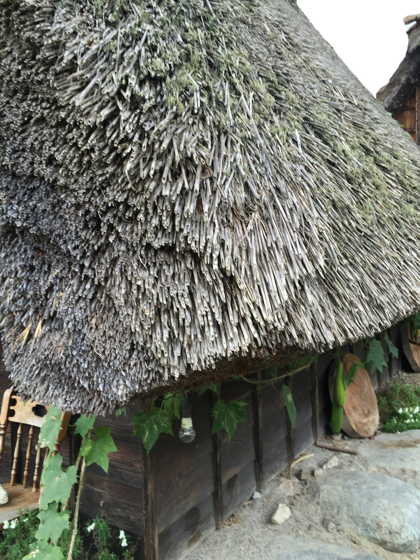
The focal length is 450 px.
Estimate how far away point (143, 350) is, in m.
1.172
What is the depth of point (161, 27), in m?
1.228
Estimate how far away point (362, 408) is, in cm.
286.1
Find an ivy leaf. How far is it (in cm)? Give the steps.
Pixel: (56, 481)
Edge pixels: (45, 509), (62, 457)
Size in the image = √((62 − 45)² + (509 − 457)²) = 55 px
Physical size ≈ 17.0 cm
Distance from the camera = focal length × physical size ÷ size in the image = 450 × 17.0 ÷ 55 = 139.1 cm
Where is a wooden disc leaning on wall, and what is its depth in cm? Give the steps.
Pixel: (359, 402)
Edge pixels: (353, 354), (363, 437)
Size in the image = √((363 − 353)² + (437 − 354)²) = 84 px
Physical size ≈ 52.6 cm
Distance from the camera = focal length × physical size ÷ size in the image = 450 × 52.6 ÷ 84 = 281.8 cm
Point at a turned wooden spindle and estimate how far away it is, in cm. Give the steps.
Pixel: (16, 455)
Edge pixels: (12, 485), (21, 423)
Size in the image = √((21 − 12)² + (485 − 423)²) = 63 px
Physical size ≈ 28.9 cm
Distance from the camera = focal length × physical size ÷ size in the image = 450 × 28.9 ÷ 63 = 206.4 cm
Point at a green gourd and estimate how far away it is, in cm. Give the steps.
Pixel: (339, 385)
Edge pixels: (338, 358), (340, 406)
Size in the image = √((340 − 338)² + (406 − 358)²) = 48 px
Physical size ≈ 28.5 cm
Distance from the camera = focal length × physical size ÷ size in the image = 450 × 28.5 ÷ 48 = 267.2 cm
